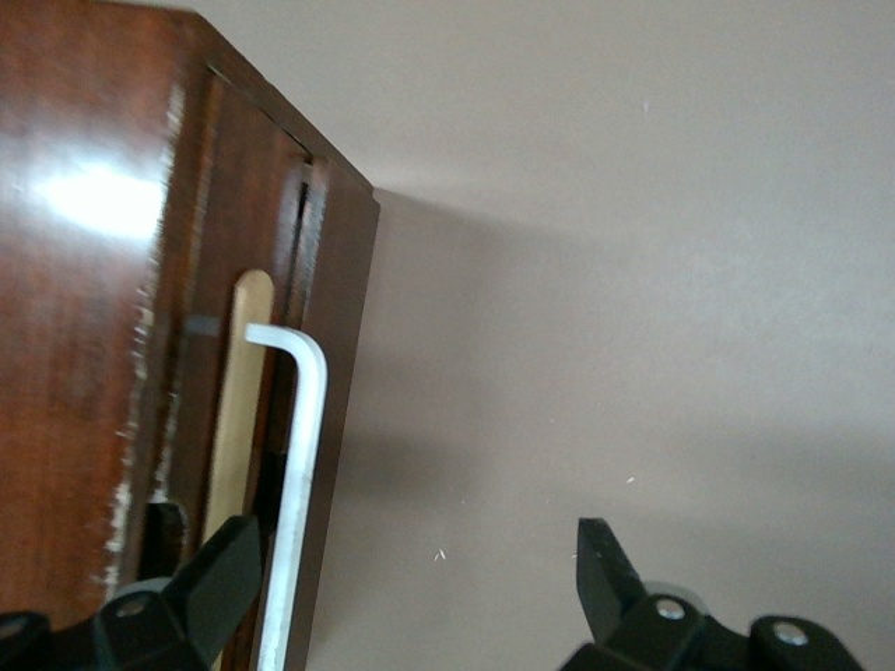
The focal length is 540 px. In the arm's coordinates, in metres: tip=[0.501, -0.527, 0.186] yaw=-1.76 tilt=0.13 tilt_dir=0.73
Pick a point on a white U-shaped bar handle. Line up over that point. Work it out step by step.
White U-shaped bar handle: pixel (309, 357)
Going straight down, the gripper lands at: (468, 431)
Error right in the picture ≈ -0.050 m
Error up in the picture ≈ 0.057 m
Picture right, in the arm's axes = (cos(yaw), sin(yaw)) = (cos(-1.76), sin(-1.76)) = (-0.188, -0.982)
Picture up, in the arm's axes = (-sin(yaw), cos(yaw)) = (0.982, -0.188)
Move = error right * picture right + error up * picture up = -0.050 * (-0.188, -0.982) + 0.057 * (0.982, -0.188) = (0.065, 0.038) m
Goal = tip + move = (0.501, -0.527) + (0.065, 0.038) = (0.566, -0.489) m
Distance to move = sqrt(0.065^2 + 0.038^2) = 0.075 m
Already lined up (within 0.02 m)? 0.075 >= 0.02, so no
